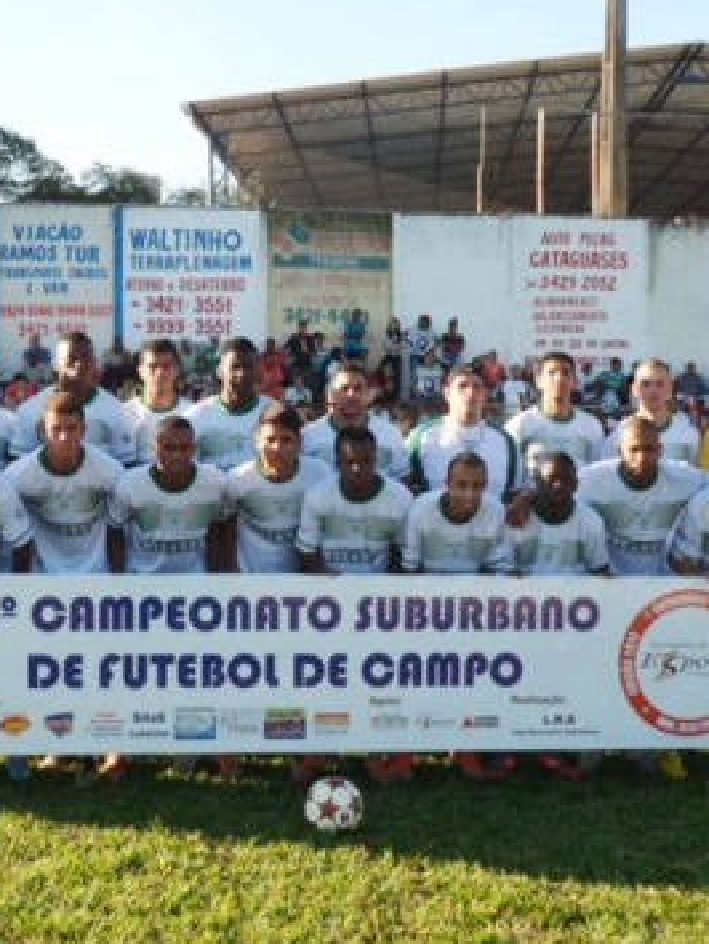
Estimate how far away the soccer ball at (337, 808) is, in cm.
550.4
